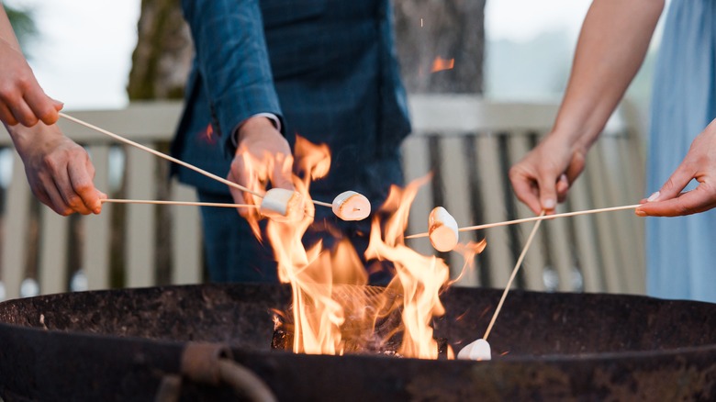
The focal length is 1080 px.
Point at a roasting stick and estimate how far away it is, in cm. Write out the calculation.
Location: (171, 158)
Edges: (59, 114), (332, 206)
Span in pixels = √((332 - 59)² + (206 - 114)²) = 288 px
Physical span ≈ 25.0 cm
Distance = focal length × physical span / span in pixels = 1080 × 25.0 / 288 = 93.8 cm
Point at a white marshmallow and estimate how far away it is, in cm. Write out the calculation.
Location: (442, 229)
Edges: (437, 206), (447, 251)
Span in pixels = √((447 - 437)² + (251 - 206)²) = 46 px
Physical span ≈ 4.0 cm
Distance = focal length × physical span / span in pixels = 1080 × 4.0 / 46 = 93.9 cm
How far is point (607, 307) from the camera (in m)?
1.011
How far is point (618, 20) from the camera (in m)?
1.128
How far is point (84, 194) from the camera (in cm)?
92.8
